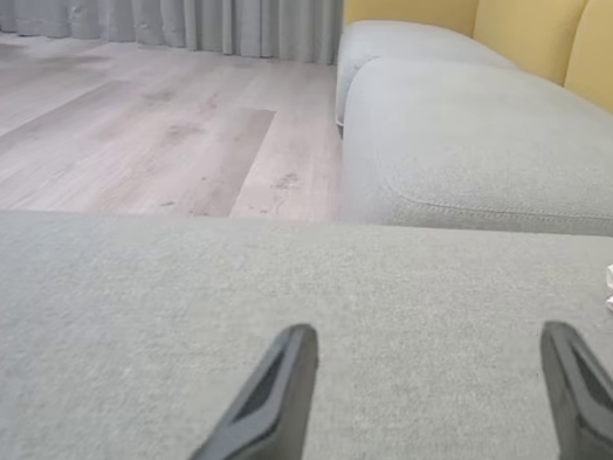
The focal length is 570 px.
How far are the point at (34,342) and the point at (220,300) from each other (centimeters)? Round it. Digits only. Answer: 9
What's the z-distance of the point at (484,101) from the camera (centimeters)? Round it. Digits only. Answer: 100
distance camera the point at (447,114)
[centimeters] Round it. Digits only. Answer: 91
How far is the point at (326,28) from where the picture was taken (centimeters)? Round it. Digits only. Answer: 363
How far away from the viewer does the point at (498,9) sit (centimeters)? Round it. Digits only. Answer: 229
Given the point at (220,300) and the point at (207,101), return the one farther from the camera. Answer: point at (207,101)
